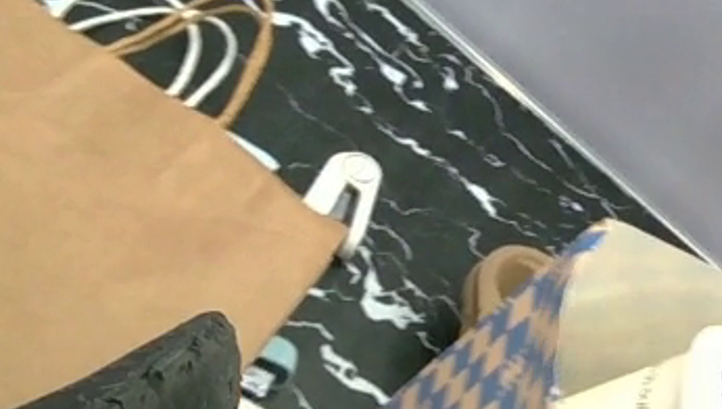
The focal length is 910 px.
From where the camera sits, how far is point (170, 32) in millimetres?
550

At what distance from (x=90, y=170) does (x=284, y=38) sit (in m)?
0.211

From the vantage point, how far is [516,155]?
0.661 meters

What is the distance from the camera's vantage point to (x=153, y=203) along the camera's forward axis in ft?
1.484

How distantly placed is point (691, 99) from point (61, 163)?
17.94 inches

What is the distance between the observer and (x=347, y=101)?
24.32 inches

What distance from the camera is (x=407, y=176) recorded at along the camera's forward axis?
0.603m

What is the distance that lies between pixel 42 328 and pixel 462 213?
290mm

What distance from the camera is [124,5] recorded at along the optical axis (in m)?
0.577

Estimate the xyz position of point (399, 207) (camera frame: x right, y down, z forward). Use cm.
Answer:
(2.7, 0.2, 58.5)

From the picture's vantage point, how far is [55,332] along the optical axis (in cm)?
40.6

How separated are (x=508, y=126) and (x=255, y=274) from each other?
0.292m

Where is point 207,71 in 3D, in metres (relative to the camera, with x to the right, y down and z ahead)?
(-0.090, -0.080, 0.569)

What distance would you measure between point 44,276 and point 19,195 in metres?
0.043

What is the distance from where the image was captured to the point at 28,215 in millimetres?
431

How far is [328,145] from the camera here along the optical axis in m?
0.590

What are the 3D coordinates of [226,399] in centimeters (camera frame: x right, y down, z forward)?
(-2.0, 3.0, 14.0)

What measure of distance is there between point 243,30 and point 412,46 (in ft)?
0.436
